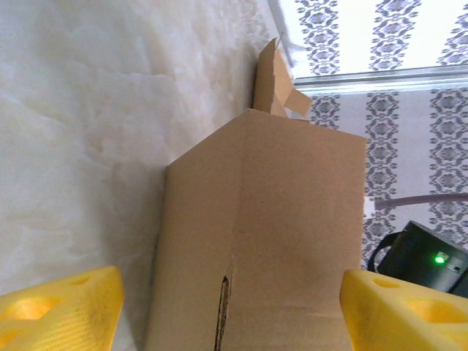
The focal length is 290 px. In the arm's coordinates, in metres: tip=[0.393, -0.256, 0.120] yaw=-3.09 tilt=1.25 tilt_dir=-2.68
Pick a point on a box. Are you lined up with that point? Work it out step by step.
Box: at (232, 314)
Where the gripper would land if it went straight down: (19, 246)
Gap right in the picture ≈ 0.000 m
Gap up in the picture ≈ -0.010 m
Picture right, in the arm's axes = (cos(yaw), sin(yaw)) = (cos(-3.09), sin(-3.09)) = (-0.999, -0.052)
Picture up, in the arm's axes = (-sin(yaw), cos(yaw)) = (0.052, -0.999)
Move = gap right × picture right + gap up × picture up = 0.000 × (-0.999, -0.052) + (-0.010) × (0.052, -0.999) = (-0.001, 0.010) m
Target = tip + move = (0.393, -0.256) + (-0.001, 0.010) = (0.392, -0.246) m
Distance to move = √((-0.001)² + 0.010²) = 0.010 m
Lined up (within 0.02 m)? 0.010 < 0.02, so yes
